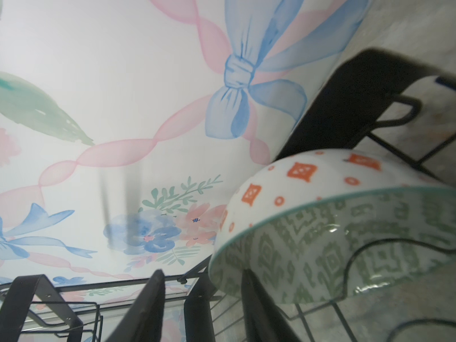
**Question:** How far should the hand move laterally to line up with the patterned bowl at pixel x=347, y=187 in centimetres? Round it.
**Answer:** Right 5 cm

**Question:** What's the camera depth reading for the patterned bowl in centimetres? Round it.
**Answer:** ~6 cm

